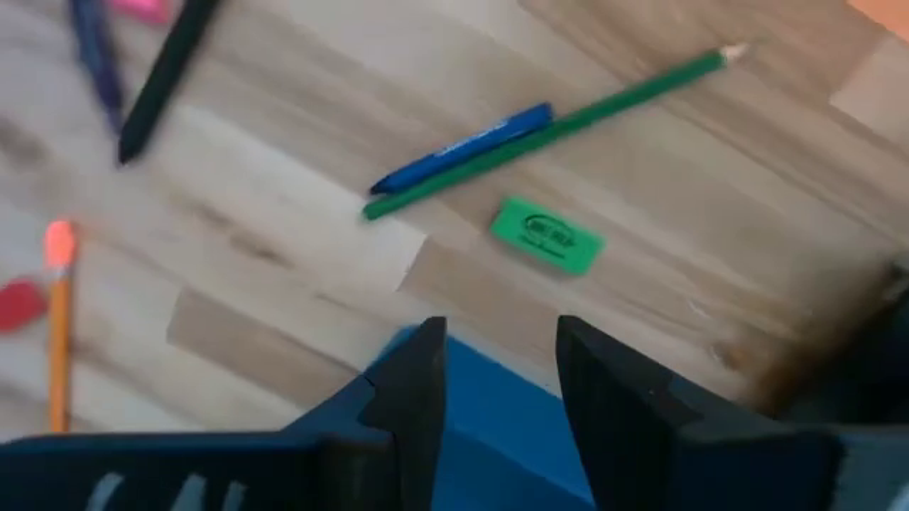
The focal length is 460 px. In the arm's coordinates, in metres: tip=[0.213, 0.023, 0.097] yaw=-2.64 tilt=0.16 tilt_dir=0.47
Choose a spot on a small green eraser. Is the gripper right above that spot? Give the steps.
Small green eraser: pixel (529, 226)
Going straight down, the gripper lands at: (524, 217)
Gap right in the picture ≈ 0.003 m
Gap up in the picture ≈ -0.004 m
Picture right, in the arm's axes = (cos(yaw), sin(yaw)) = (cos(-2.64), sin(-2.64)) = (-0.877, -0.481)
Picture up, in the arm's axes = (-sin(yaw), cos(yaw)) = (0.481, -0.877)
Move = gap right × picture right + gap up × picture up = 0.003 × (-0.877, -0.481) + (-0.004) × (0.481, -0.877) = (-0.005, 0.002) m
Target = tip + move = (0.213, 0.023) + (-0.005, 0.002) = (0.208, 0.025) m
Distance to move = √((-0.005)² + 0.002²) = 0.005 m
Lined up (within 0.02 m)? 0.005 < 0.02, so yes
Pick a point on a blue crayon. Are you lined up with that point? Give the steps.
Blue crayon: pixel (529, 121)
Going straight down, the gripper lands at: (524, 217)
Gap right in the picture ≈ 0.000 m
Gap up in the picture ≈ 0.042 m
Picture right, in the arm's axes = (cos(yaw), sin(yaw)) = (cos(-2.64), sin(-2.64)) = (-0.877, -0.481)
Picture up, in the arm's axes = (-sin(yaw), cos(yaw)) = (0.481, -0.877)
Move = gap right × picture right + gap up × picture up = 0.000 × (-0.877, -0.481) + 0.042 × (0.481, -0.877) = (0.020, -0.037) m
Target = tip + move = (0.213, 0.023) + (0.020, -0.037) = (0.233, -0.014) m
Distance to move = √(0.020² + (-0.037)²) = 0.042 m
Lined up (within 0.02 m)? 0.042 ≥ 0.02, so no
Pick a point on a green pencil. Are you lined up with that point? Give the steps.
Green pencil: pixel (720, 57)
Going straight down, the gripper lands at: (524, 217)
Gap right in the picture ≈ 0.072 m
Gap up in the picture ≈ 0.067 m
Picture right, in the arm's axes = (cos(yaw), sin(yaw)) = (cos(-2.64), sin(-2.64)) = (-0.877, -0.481)
Picture up, in the arm's axes = (-sin(yaw), cos(yaw)) = (0.481, -0.877)
Move = gap right × picture right + gap up × picture up = 0.072 × (-0.877, -0.481) + 0.067 × (0.481, -0.877) = (-0.031, -0.093) m
Target = tip + move = (0.213, 0.023) + (-0.031, -0.093) = (0.182, -0.070) m
Distance to move = √((-0.031)² + (-0.093)²) = 0.098 m
Lined up (within 0.02 m)? 0.098 ≥ 0.02, so no
